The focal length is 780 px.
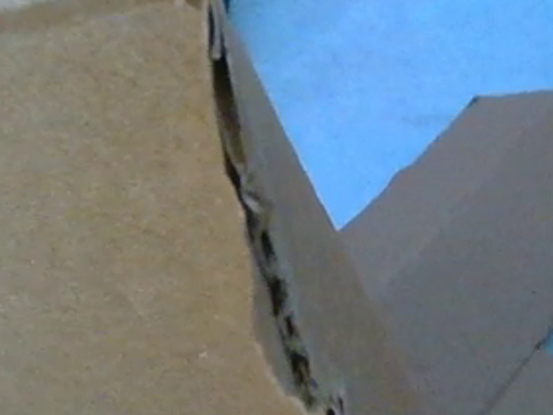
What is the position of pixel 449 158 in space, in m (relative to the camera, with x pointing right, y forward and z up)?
(0.078, 0.343, 0.022)

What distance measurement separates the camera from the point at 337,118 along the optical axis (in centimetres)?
38.8

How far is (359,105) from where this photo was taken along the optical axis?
39.2cm

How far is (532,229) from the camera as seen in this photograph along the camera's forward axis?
29.7 centimetres

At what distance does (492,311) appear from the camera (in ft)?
0.895

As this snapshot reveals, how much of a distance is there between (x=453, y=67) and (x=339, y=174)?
93mm

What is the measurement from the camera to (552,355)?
252mm

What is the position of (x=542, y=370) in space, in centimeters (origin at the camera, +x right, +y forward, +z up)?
(8.8, 24.9, -5.4)

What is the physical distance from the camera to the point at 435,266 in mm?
297

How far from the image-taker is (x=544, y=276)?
27.8cm

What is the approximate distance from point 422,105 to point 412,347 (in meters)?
0.149

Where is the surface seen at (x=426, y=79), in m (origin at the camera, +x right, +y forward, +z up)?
(0.077, 0.395, 0.065)

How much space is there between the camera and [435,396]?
25.3 centimetres

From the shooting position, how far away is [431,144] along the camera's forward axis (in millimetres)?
353
